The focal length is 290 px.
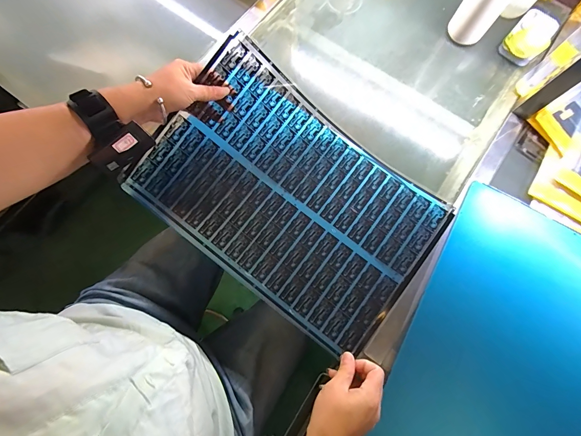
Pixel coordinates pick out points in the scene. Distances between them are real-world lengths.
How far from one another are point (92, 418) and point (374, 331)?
342 millimetres

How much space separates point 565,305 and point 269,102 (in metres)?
0.552

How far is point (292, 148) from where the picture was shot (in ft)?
1.570

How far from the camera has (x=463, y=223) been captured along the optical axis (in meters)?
0.474

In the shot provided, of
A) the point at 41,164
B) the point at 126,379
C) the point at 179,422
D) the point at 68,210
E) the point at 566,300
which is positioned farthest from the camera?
the point at 68,210

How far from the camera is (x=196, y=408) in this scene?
0.344 meters

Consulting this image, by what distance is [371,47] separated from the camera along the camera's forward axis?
540mm

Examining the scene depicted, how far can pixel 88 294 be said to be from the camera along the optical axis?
48.4 cm

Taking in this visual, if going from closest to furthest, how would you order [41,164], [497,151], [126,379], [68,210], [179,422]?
[126,379] → [179,422] → [41,164] → [497,151] → [68,210]

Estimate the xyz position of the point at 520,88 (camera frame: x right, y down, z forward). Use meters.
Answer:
(0.419, -0.236, 0.529)

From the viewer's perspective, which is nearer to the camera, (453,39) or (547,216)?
(547,216)

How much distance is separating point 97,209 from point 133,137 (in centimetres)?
103.7

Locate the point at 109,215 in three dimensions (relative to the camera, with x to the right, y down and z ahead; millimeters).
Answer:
(-756, -11, 1213)

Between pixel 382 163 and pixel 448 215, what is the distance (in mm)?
132

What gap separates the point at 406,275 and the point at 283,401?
0.359m

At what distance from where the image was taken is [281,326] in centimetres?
51.9

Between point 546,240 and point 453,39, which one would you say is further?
point 453,39

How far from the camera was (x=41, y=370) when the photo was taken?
0.632ft

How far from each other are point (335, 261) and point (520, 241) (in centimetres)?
30.8

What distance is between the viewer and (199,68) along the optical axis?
0.416m

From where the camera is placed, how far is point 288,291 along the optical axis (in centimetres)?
43.8

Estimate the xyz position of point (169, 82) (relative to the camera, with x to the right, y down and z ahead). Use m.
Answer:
(-0.156, -0.174, 0.375)
